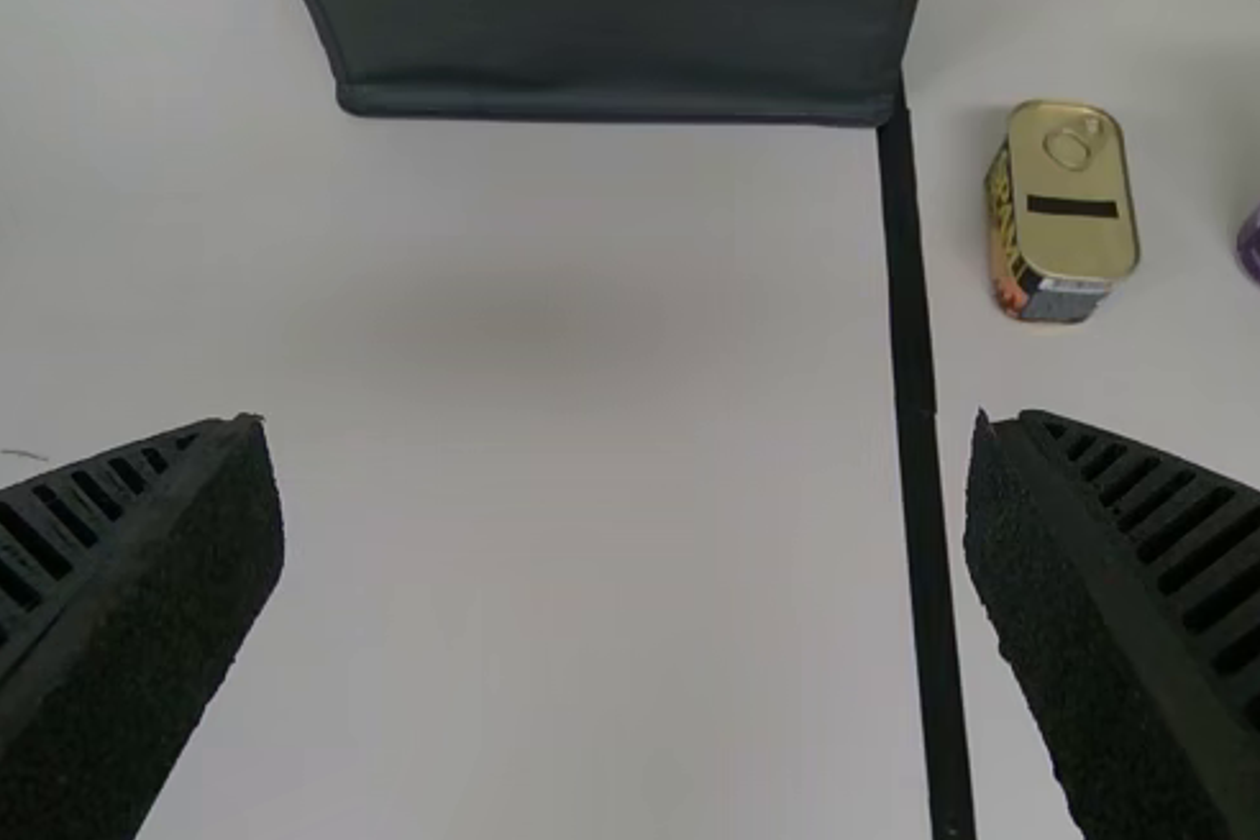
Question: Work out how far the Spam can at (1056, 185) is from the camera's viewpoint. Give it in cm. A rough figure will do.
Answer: ~47 centimeters

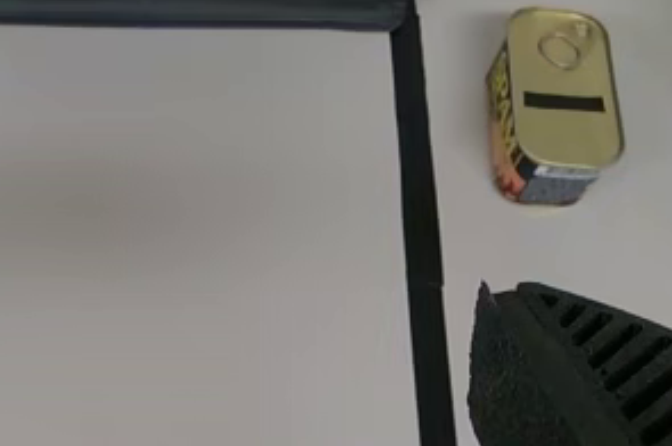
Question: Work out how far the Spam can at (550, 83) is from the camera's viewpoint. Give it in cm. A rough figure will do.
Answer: ~47 centimeters

